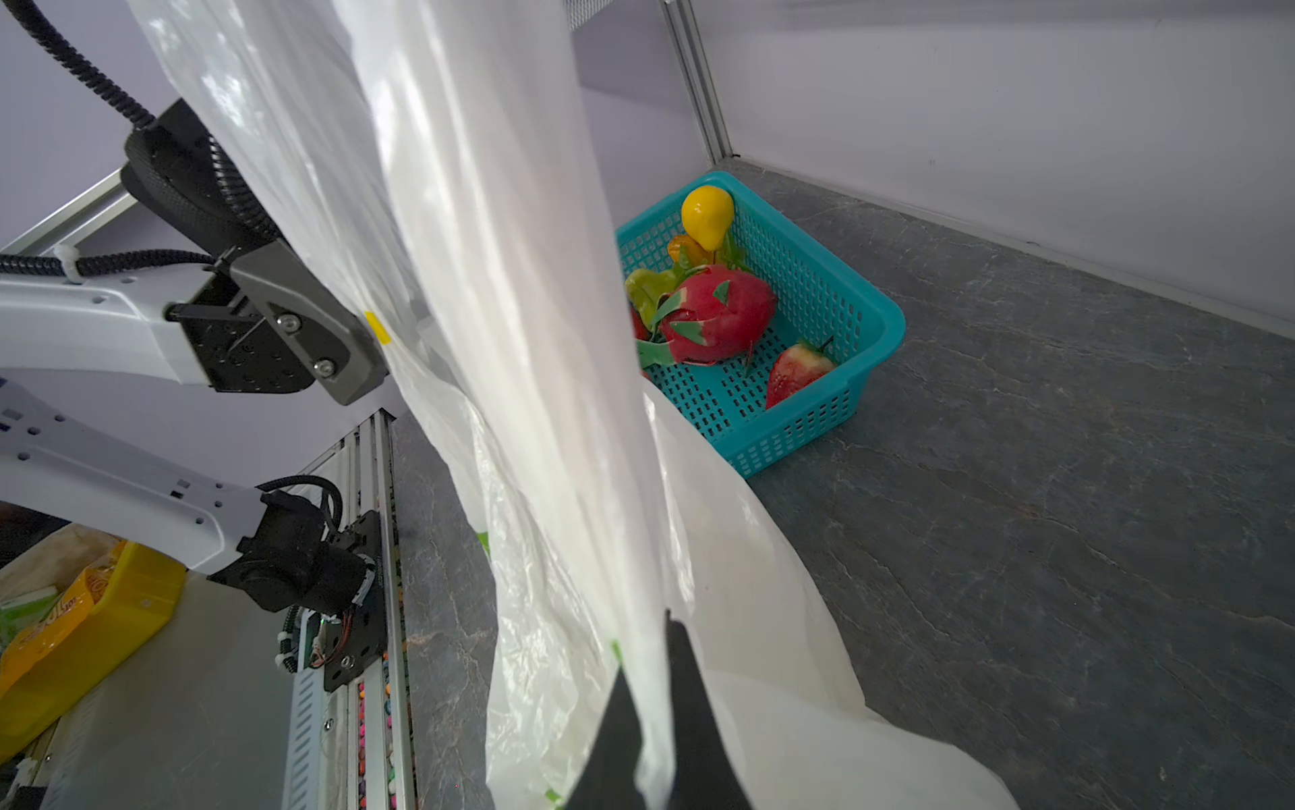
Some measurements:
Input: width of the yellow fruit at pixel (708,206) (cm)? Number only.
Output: 5.7
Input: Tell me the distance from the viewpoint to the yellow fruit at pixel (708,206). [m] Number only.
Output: 0.502
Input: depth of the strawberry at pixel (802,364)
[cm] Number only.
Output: 39.8
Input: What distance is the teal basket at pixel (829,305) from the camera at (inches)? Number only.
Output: 15.5
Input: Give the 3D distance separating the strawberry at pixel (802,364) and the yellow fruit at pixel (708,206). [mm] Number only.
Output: 210
